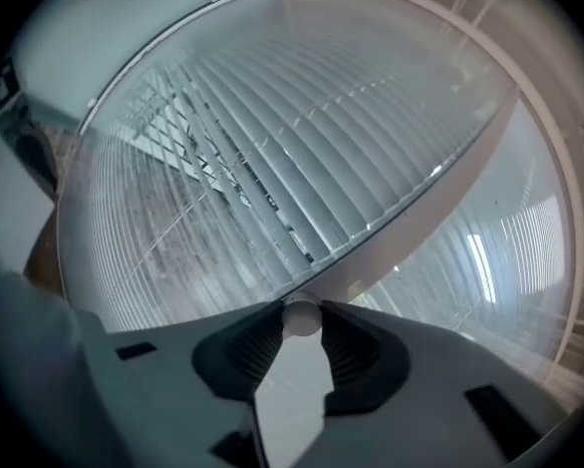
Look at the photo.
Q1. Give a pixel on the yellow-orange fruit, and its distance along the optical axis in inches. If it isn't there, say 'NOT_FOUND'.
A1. NOT_FOUND

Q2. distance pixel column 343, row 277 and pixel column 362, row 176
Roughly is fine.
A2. roughly 4 in

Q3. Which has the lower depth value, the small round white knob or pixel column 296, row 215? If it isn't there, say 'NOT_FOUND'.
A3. the small round white knob

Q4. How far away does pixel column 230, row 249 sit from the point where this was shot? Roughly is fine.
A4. roughly 6 in

